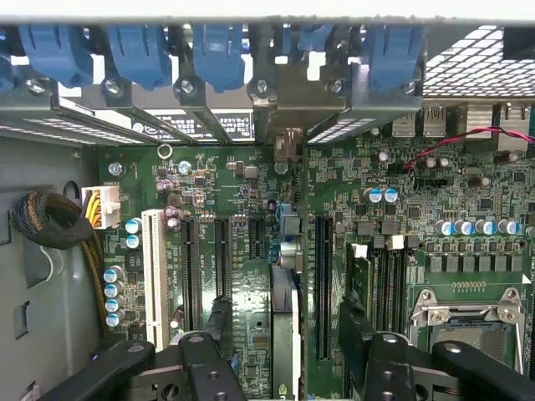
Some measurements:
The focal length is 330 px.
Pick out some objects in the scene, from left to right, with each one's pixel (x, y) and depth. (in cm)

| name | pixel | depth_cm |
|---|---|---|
| blue plastic latch | [61, 53] | 7.6 |
| white power connector | [109, 196] | 18.3 |
| silver capacitor | [113, 290] | 19.5 |
| silver capacitor | [113, 305] | 19.5 |
| silver capacitor | [114, 273] | 19.5 |
| silver capacitor | [114, 319] | 19.7 |
| blue plastic latch | [140, 53] | 7.5 |
| white PCI slot | [152, 220] | 18.8 |
| silver capacitor | [163, 185] | 18.8 |
| black expansion slot | [189, 229] | 19.6 |
| blue plastic latch | [218, 62] | 7.7 |
| black expansion slot | [222, 225] | 20.1 |
| black expansion slot | [257, 225] | 19.7 |
| blue plastic latch | [313, 38] | 8.1 |
| black expansion slot | [323, 224] | 19.8 |
| blue plastic latch | [393, 53] | 7.7 |
| green motherboard | [445, 251] | 20.6 |
| silver capacitor | [462, 227] | 19.7 |
| silver capacitor | [511, 227] | 19.9 |

